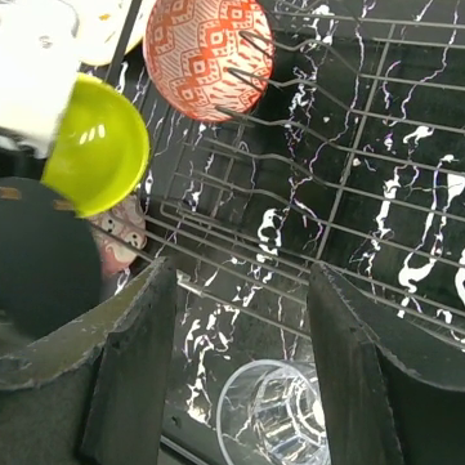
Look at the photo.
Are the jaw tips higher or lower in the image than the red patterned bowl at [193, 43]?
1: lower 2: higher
1
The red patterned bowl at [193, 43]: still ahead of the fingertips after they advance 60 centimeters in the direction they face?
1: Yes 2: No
2
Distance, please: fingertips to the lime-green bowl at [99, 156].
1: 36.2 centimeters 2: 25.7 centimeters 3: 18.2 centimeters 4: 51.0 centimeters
2
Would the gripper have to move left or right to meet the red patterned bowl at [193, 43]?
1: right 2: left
2
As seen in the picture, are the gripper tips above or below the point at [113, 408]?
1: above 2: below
1
